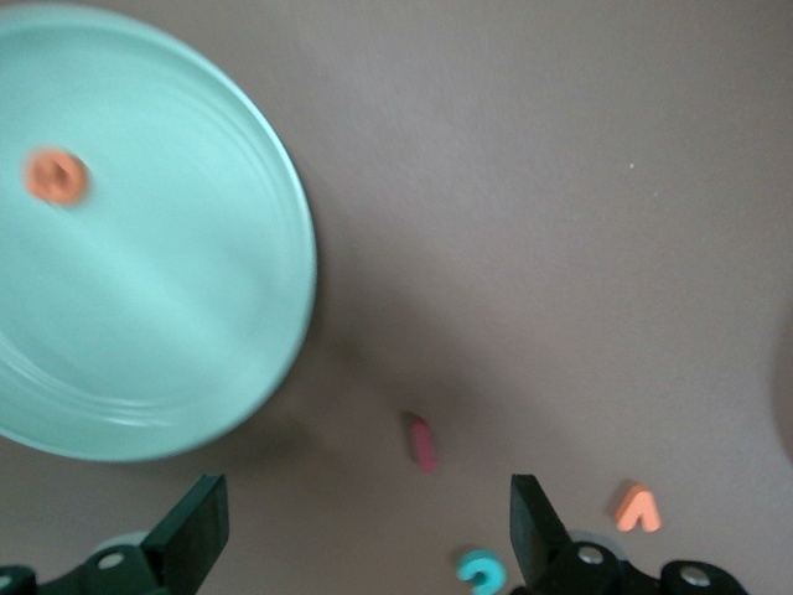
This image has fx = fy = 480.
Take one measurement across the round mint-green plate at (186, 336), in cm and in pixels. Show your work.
True size ~ 19.0 cm
Opposite edges: (158, 31), (158, 456)
Apparent size = 456 - 31 = 425 px
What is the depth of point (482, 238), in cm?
23.9
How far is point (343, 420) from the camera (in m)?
0.26
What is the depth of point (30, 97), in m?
0.21
